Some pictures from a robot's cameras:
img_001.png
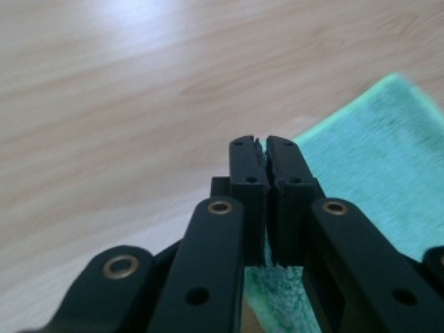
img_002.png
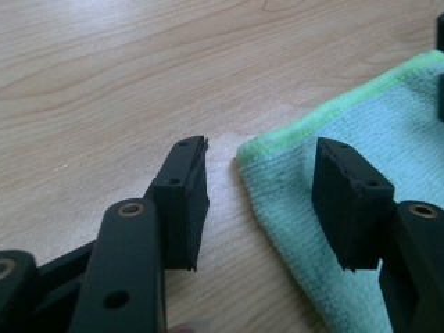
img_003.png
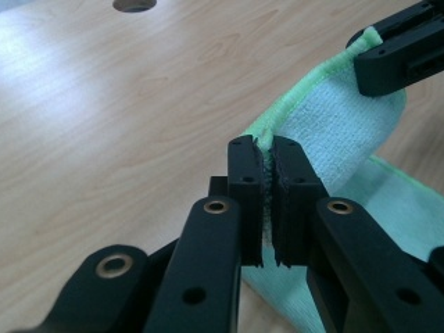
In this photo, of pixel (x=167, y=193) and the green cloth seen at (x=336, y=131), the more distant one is pixel (x=167, y=193).
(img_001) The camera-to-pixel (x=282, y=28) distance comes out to two hundred fifty-nine millimetres.
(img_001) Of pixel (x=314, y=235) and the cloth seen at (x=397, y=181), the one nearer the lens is pixel (x=314, y=235).
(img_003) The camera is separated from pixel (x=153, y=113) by two hundred forty-two millimetres.
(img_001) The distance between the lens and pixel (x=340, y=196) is one hundred eighty-nine millimetres.
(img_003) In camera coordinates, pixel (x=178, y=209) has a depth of one hundred ninety millimetres.
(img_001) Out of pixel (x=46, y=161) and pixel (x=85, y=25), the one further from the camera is pixel (x=85, y=25).
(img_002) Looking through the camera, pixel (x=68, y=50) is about one hundred twenty-six millimetres away.
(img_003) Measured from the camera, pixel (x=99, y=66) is two hundred seventy-nine millimetres away.
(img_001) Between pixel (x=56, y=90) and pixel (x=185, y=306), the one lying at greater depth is pixel (x=56, y=90).
